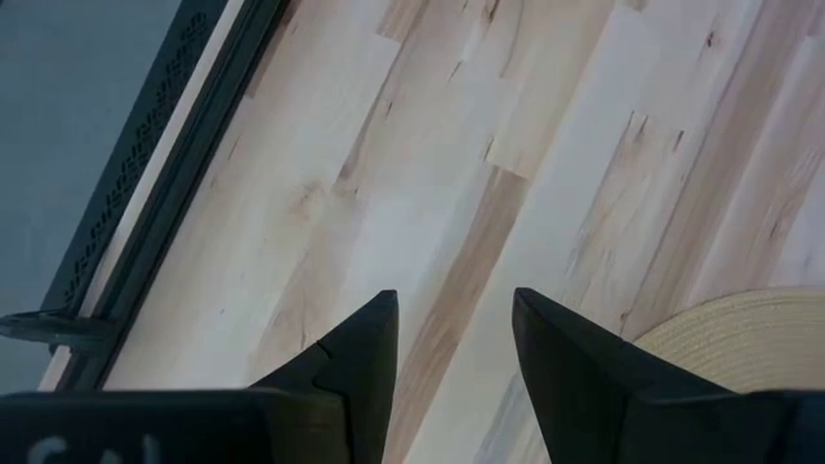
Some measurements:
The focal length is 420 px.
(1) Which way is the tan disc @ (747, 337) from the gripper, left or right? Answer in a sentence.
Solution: Relative to the end effector, the tan disc @ (747, 337) falls on the right.
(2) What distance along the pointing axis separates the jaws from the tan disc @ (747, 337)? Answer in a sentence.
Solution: In the pointing direction, the distance still to close between the jaws and the tan disc @ (747, 337) is 148 mm.
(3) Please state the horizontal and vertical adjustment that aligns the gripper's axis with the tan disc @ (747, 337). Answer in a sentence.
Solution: The in-plane displacement from the gripper axis to the tan disc @ (747, 337) amounts to 217 mm to the right and 107 mm down.
